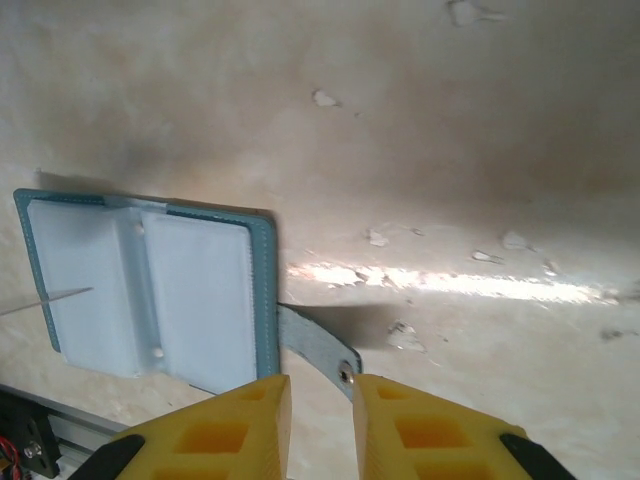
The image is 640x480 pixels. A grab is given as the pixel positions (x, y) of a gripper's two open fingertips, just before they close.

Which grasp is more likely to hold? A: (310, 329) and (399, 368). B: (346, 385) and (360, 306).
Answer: B

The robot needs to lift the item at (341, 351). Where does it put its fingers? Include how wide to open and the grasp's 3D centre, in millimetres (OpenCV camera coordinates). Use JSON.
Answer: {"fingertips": [[313, 277], [353, 404]], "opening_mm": 61, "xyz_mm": [6, 42, 167]}

